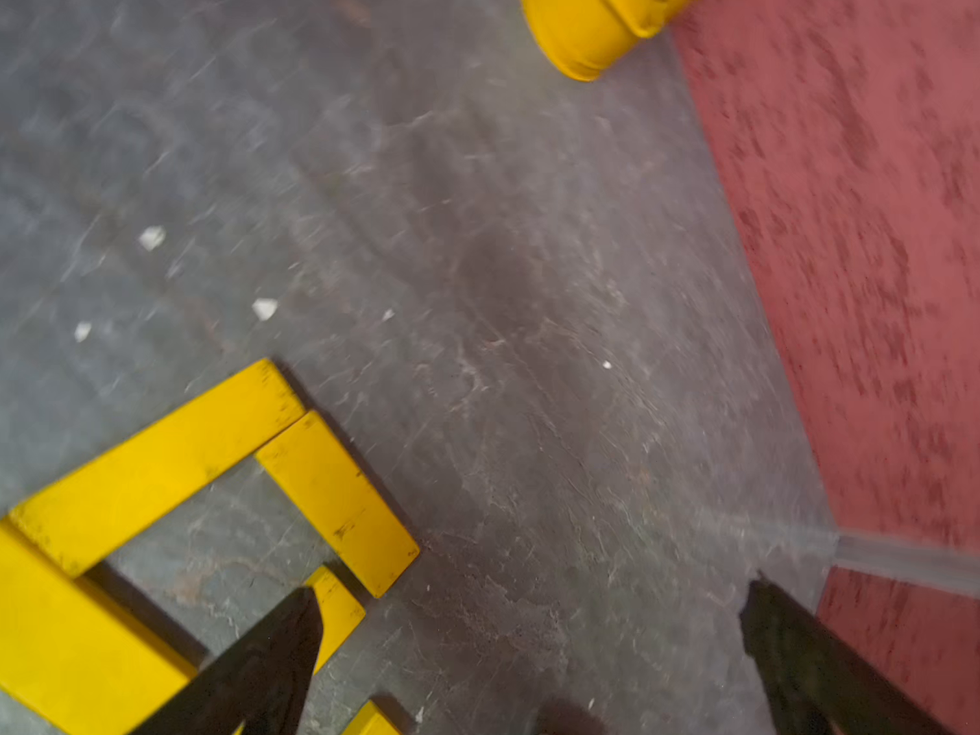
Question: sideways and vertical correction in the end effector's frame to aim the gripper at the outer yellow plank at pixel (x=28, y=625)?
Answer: 171 millimetres left, then 51 millimetres down

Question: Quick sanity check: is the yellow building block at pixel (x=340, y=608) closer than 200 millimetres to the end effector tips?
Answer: yes

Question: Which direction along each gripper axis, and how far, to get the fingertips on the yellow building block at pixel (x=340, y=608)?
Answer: 92 millimetres left, then 101 millimetres down, then 74 millimetres forward

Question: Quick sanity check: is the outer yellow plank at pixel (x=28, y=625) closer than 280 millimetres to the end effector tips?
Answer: yes

